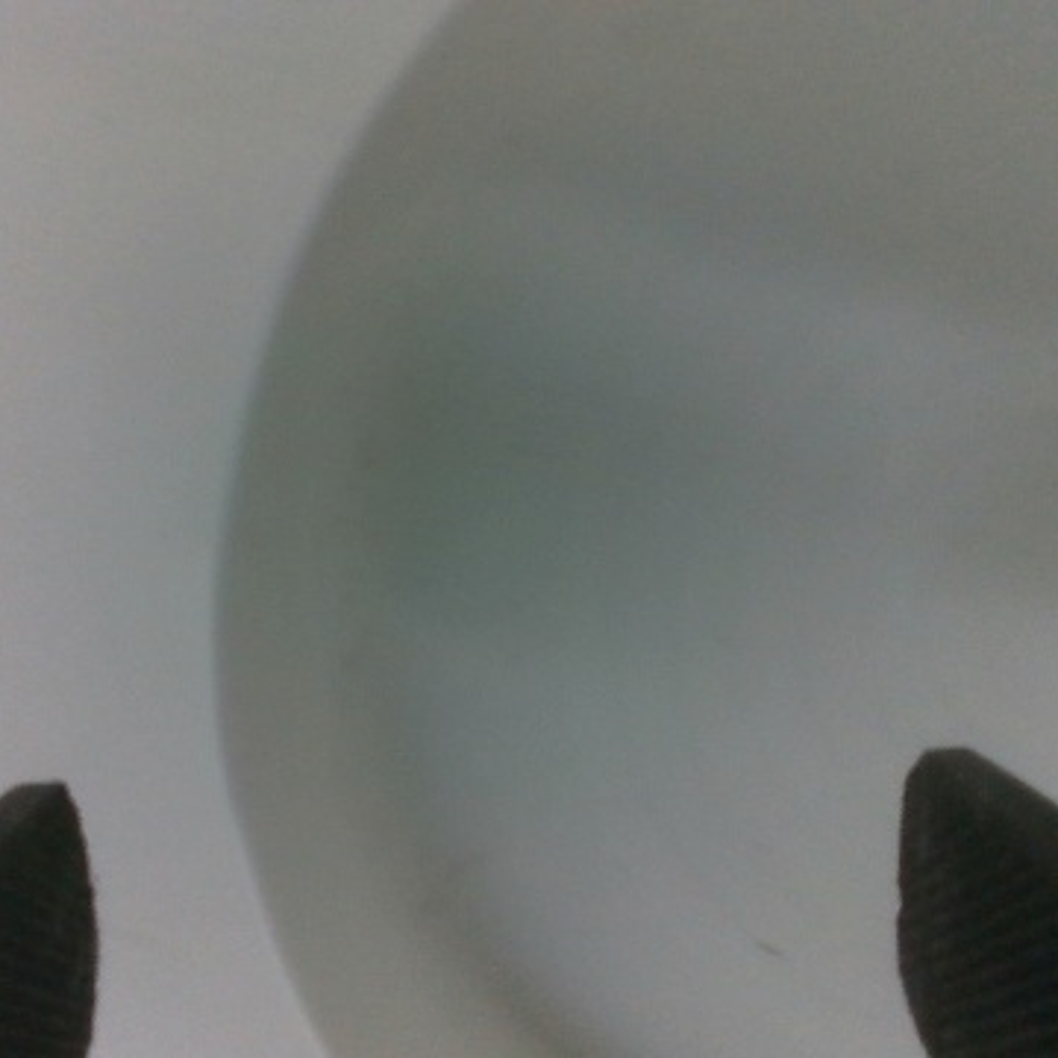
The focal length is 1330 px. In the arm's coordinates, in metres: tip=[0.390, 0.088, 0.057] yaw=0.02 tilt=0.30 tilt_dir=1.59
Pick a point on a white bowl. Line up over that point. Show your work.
White bowl: at (827, 427)
Where the gripper would land: (510, 758)
Offset right in the image ≈ 0.038 m
Offset up in the image ≈ 0.036 m
Image right, in the arm's axes = (cos(yaw), sin(yaw)) = (cos(0.02), sin(0.02)) = (1.000, 0.020)
Image up, in the arm's axes = (-sin(yaw), cos(yaw)) = (-0.020, 1.000)
Move = offset right × image right + offset up × image up = 0.038 × (1.000, 0.020) + 0.036 × (-0.020, 1.000) = (0.037, 0.037) m
Goal = tip + move = (0.390, 0.088) + (0.037, 0.037) = (0.427, 0.125) m
Distance to move = √(0.037² + 0.037²) = 0.052 m
Lined up already (within 0.02 m)? 0.052 ≥ 0.02, so no
